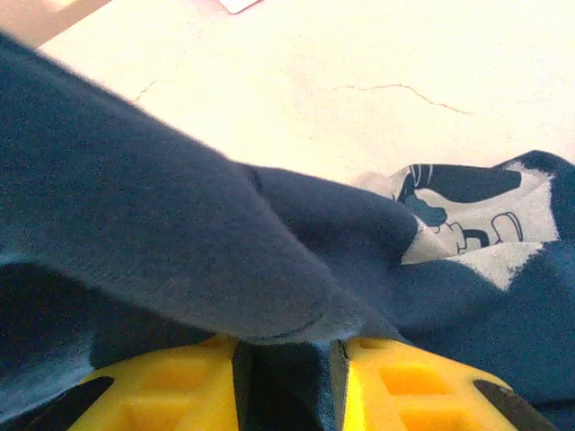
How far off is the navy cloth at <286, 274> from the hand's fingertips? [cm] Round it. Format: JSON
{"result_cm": 4}
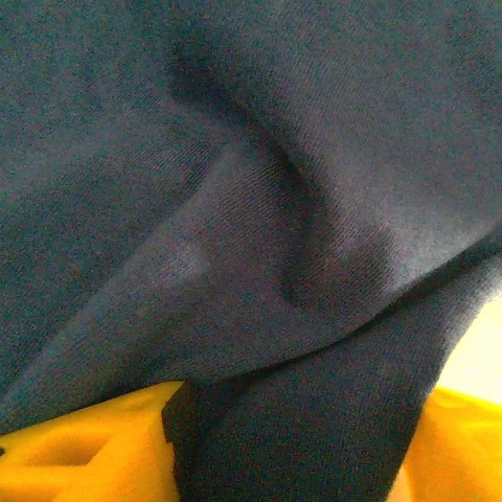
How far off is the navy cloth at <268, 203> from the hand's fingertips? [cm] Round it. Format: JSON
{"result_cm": 5}
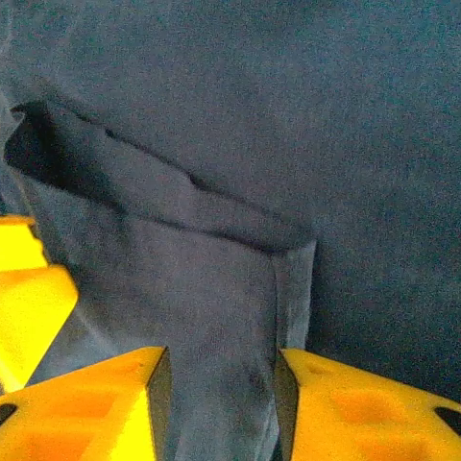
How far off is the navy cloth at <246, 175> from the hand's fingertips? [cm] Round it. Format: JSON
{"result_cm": 5}
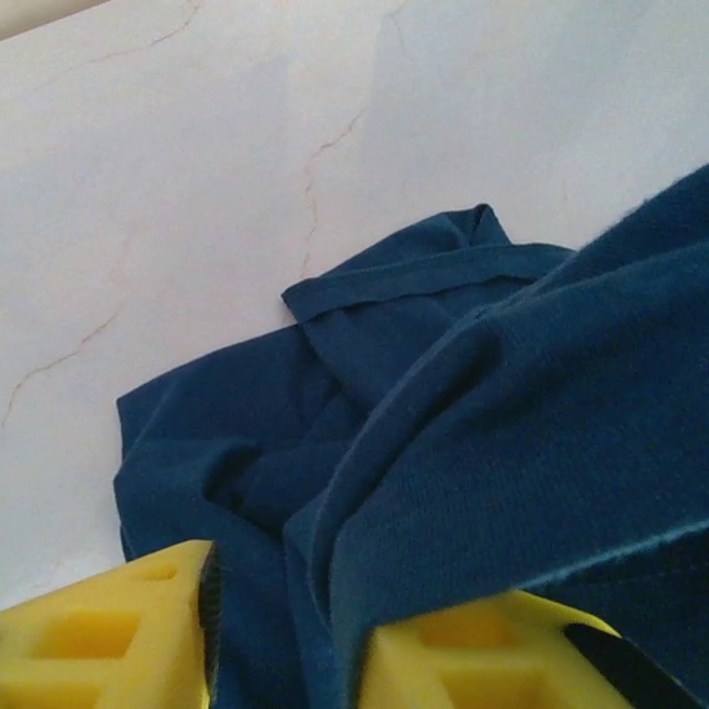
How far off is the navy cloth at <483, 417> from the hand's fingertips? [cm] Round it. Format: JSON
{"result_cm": 4}
